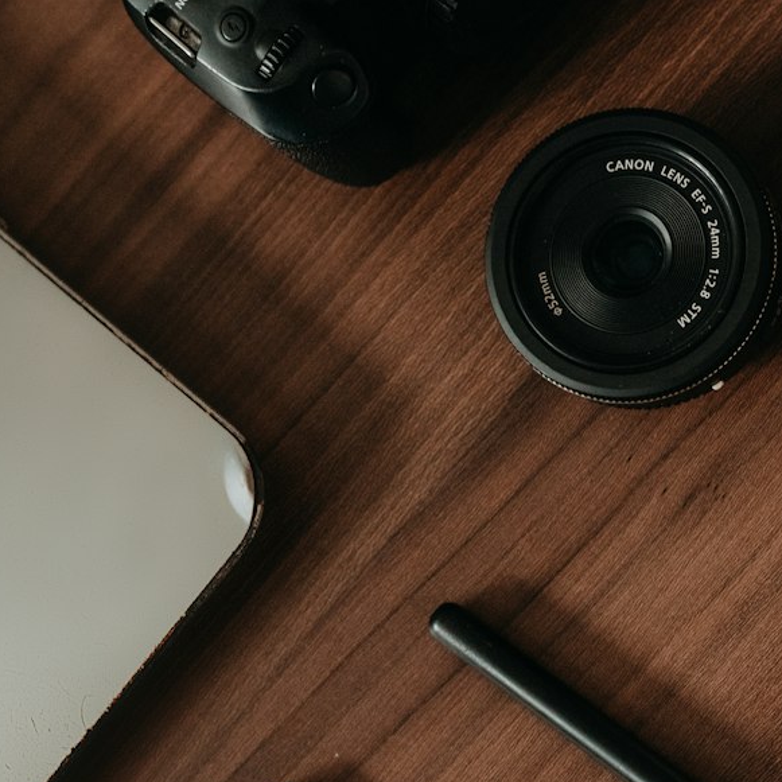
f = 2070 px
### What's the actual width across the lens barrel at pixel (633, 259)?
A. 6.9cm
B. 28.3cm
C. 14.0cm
A

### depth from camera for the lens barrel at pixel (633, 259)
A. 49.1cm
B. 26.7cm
A

